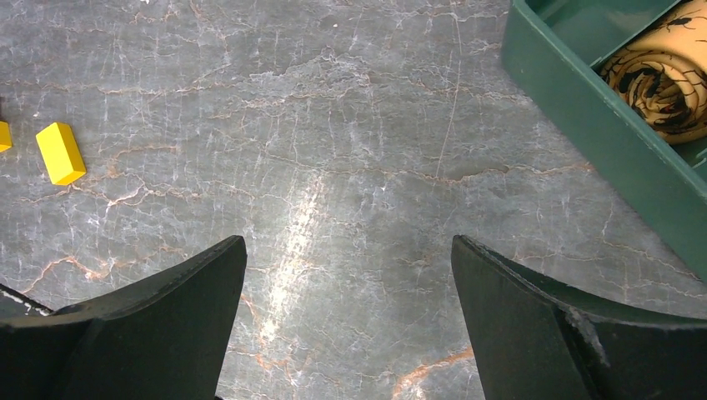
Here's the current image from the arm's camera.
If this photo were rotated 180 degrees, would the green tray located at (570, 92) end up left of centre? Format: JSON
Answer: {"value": "yes"}
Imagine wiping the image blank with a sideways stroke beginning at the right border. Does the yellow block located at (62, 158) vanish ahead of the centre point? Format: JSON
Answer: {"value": "no"}
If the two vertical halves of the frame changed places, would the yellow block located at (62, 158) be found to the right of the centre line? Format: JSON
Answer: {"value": "yes"}
